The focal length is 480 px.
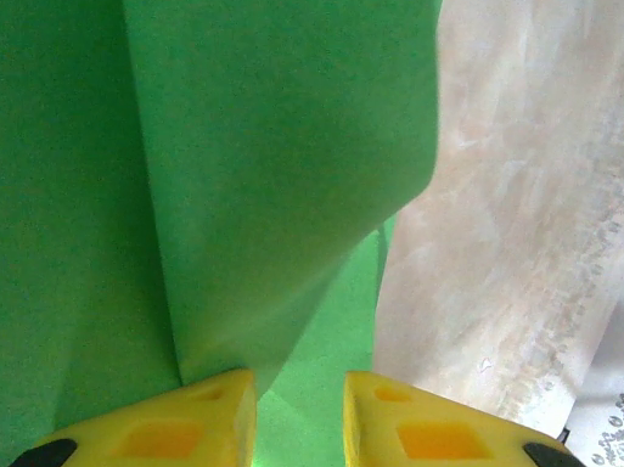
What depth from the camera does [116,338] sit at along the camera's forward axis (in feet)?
0.224

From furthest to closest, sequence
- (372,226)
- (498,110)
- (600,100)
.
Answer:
1. (600,100)
2. (498,110)
3. (372,226)

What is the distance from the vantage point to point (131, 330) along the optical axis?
7.0 cm

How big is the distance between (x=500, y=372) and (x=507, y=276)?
0.248 feet

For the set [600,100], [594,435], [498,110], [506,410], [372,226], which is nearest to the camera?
[372,226]

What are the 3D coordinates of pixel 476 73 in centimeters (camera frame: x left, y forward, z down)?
(-4.1, 12.0, -4.0)

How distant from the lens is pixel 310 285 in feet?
0.318

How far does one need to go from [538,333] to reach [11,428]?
0.943 ft

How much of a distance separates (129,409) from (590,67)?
0.200 metres

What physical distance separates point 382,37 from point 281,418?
83 mm

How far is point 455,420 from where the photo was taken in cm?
7.2

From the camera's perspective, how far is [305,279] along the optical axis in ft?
0.310

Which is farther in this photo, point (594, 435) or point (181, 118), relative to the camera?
point (594, 435)

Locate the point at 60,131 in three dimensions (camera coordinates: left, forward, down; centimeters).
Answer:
(2.9, 5.3, -1.2)

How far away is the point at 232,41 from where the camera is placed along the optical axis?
2.61 inches

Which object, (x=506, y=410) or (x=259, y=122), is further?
(x=506, y=410)

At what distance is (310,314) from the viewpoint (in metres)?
0.102

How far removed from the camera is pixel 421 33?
0.315ft

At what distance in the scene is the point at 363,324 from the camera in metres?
0.116

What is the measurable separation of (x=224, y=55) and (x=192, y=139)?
0.041 feet

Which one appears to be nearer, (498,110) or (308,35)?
(308,35)

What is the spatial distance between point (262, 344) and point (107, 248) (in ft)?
0.133

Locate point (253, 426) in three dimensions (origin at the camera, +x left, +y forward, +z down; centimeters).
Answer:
(1.2, 9.5, 3.8)
